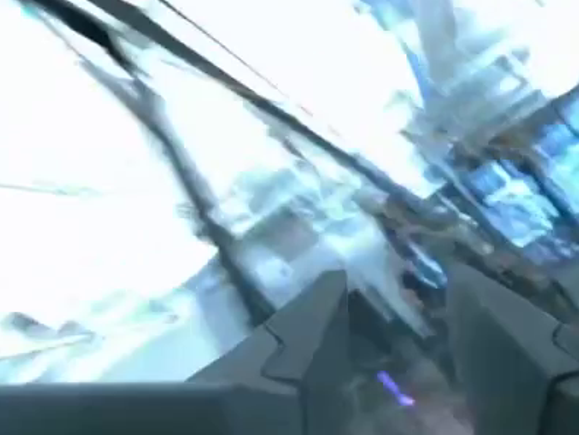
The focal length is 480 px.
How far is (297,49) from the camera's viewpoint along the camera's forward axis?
2.143 metres

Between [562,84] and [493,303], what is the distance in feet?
13.464

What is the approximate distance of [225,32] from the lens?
1927mm

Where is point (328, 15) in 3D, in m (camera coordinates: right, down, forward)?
(0.181, -0.922, 2.126)

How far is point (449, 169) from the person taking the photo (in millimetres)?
3816

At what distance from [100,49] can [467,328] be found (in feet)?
6.969

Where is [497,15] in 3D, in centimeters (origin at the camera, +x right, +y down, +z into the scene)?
(132.3, -128.5, 280.9)

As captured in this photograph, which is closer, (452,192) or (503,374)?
(503,374)

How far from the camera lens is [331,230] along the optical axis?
154.05 inches

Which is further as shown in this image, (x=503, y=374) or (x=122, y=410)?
(x=503, y=374)

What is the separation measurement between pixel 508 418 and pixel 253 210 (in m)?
3.596

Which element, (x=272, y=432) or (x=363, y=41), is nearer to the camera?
(x=272, y=432)

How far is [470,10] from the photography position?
2.721m

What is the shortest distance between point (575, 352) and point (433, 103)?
3488 mm

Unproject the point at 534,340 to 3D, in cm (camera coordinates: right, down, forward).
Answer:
(3.6, 1.8, 6.5)

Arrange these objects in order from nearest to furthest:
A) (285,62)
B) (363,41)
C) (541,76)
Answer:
(285,62) < (363,41) < (541,76)

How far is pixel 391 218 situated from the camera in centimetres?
385.3

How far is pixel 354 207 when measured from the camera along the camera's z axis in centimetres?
394.9

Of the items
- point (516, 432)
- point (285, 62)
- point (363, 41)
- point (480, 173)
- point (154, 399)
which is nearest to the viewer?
point (154, 399)

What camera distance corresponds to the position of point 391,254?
373.4 centimetres

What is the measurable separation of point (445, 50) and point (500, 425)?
321.8 centimetres

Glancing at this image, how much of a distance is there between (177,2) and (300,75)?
67.9 centimetres

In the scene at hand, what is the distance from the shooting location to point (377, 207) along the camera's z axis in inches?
153.73
